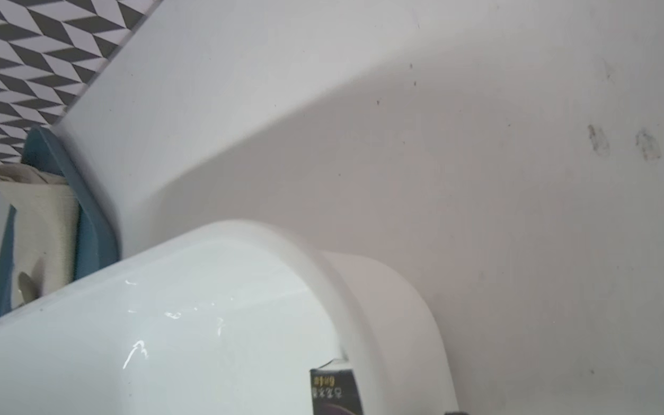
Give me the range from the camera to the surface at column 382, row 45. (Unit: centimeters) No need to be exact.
Around 16 cm
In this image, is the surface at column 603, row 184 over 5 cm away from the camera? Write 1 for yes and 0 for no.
1
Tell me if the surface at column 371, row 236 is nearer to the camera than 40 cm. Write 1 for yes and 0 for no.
1
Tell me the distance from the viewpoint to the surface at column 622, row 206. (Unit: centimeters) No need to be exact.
Around 9 cm
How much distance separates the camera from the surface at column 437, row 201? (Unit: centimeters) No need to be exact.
Around 13 cm
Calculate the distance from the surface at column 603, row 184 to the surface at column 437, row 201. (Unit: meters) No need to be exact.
Around 0.05 m
